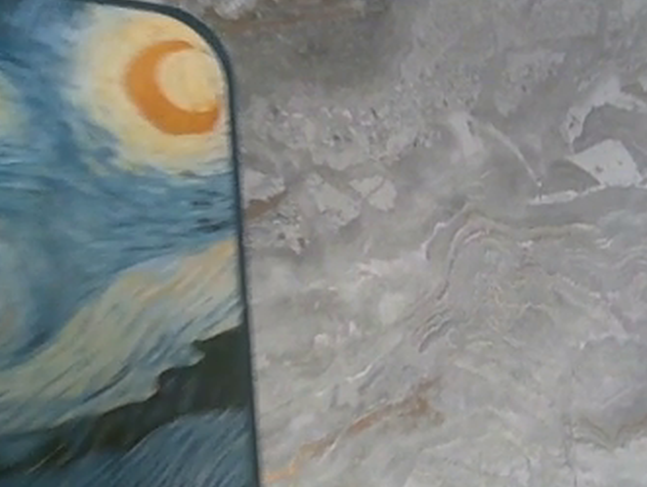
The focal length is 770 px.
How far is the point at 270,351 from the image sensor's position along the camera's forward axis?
22.4 centimetres

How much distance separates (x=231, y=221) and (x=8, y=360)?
0.156 ft

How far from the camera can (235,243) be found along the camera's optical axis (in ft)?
0.48

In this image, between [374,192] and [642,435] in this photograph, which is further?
[642,435]

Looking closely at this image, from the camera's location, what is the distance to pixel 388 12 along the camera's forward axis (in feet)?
0.91

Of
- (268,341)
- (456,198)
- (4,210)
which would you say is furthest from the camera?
(456,198)

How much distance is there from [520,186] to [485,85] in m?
0.04

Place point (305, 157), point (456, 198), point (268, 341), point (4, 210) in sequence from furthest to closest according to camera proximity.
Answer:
point (456, 198) > point (305, 157) > point (268, 341) > point (4, 210)

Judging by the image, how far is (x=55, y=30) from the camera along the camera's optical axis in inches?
5.45

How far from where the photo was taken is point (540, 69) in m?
0.31

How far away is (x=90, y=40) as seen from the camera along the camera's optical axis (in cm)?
14.1

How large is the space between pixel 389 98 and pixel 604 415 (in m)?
0.14

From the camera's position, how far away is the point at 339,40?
0.27m

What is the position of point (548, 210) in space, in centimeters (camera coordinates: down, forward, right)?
(-1.2, 29.0, 8.2)

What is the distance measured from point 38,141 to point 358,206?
13.4 cm

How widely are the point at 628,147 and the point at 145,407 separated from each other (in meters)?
0.25

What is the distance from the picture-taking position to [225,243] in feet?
0.47

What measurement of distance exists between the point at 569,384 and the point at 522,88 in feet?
0.37

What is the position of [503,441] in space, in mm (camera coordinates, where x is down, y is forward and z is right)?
(65, 254, 59)

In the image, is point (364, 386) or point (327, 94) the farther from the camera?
point (327, 94)

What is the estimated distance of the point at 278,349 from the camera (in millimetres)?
225

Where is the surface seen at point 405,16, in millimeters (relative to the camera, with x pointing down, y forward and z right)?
(-81, 282, 29)
